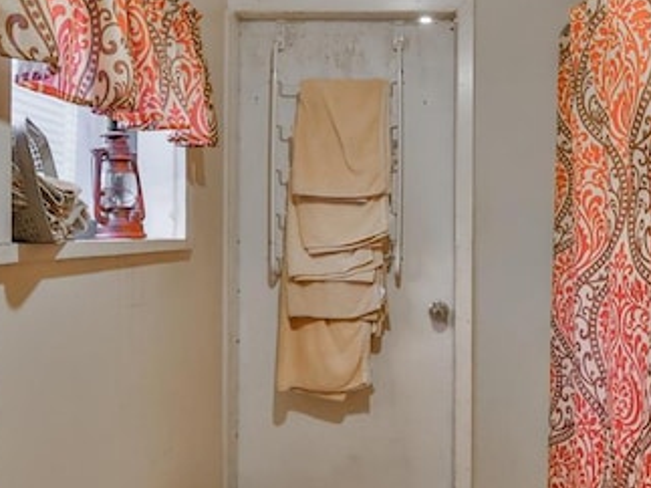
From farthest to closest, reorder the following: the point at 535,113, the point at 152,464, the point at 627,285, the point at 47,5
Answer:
the point at 535,113 → the point at 152,464 → the point at 627,285 → the point at 47,5

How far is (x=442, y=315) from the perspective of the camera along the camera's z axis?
1.83 meters

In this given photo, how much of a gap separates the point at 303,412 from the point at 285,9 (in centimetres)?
130

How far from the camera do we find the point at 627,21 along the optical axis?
107cm

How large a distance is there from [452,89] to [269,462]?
1369mm

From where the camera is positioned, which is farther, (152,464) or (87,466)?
(152,464)

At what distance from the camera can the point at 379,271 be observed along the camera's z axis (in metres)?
1.80

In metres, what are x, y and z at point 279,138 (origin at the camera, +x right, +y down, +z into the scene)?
(-0.13, -0.34, 1.94)

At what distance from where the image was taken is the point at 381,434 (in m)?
1.86

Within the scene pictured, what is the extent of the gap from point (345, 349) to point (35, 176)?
1.05 m

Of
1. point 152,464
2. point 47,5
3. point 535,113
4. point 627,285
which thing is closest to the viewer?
point 47,5

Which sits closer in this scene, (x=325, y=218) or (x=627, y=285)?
(x=627, y=285)

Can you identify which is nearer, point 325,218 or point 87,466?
point 87,466

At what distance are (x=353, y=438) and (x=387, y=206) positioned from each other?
773mm

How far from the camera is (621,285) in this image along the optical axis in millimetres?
1092

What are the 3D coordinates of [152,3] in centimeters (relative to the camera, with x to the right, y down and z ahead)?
(-35, -50, 131)

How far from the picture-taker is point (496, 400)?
1754 mm

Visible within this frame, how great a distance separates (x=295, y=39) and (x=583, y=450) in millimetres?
1520

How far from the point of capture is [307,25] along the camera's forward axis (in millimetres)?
1942

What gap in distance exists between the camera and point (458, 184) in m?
1.78

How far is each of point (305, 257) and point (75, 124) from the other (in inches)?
28.4

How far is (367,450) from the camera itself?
1.86 metres

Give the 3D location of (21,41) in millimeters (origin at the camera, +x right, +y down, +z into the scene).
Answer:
(-392, -265, 858)
